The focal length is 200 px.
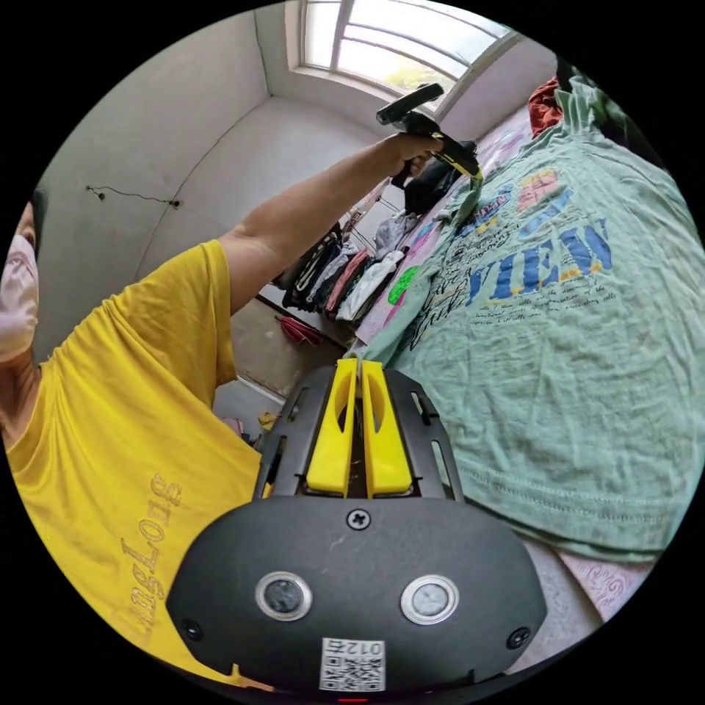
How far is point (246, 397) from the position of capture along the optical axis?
112.02 inches

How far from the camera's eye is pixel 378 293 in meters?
0.951

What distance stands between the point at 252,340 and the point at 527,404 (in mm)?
3009

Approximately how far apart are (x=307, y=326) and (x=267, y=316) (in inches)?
22.86

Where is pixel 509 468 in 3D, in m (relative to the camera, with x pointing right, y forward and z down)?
(0.127, 0.124, 0.088)

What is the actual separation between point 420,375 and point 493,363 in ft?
0.388

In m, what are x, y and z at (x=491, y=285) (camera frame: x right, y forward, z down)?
(0.214, 0.262, -0.115)

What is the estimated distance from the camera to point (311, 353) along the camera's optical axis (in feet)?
9.426

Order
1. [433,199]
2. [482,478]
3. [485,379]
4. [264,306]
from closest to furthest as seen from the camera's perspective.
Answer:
1. [482,478]
2. [485,379]
3. [433,199]
4. [264,306]

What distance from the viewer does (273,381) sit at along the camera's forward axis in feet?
9.626

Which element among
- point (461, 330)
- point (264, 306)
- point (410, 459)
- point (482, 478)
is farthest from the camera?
point (264, 306)

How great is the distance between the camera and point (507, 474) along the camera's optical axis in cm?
12.3

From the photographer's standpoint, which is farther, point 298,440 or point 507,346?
point 507,346

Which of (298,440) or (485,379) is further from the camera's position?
(485,379)

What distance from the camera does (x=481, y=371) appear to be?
0.678 ft

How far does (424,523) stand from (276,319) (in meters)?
2.883

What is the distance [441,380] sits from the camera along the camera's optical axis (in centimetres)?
25.5

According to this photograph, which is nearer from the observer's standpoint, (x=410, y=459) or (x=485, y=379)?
(x=410, y=459)

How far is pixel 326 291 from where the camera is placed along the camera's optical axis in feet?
4.322

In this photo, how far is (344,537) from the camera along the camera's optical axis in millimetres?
39

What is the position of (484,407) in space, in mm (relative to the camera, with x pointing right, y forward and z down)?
(131, 177, 47)

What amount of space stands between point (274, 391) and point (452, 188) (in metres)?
3.174

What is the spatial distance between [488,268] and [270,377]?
3.032m
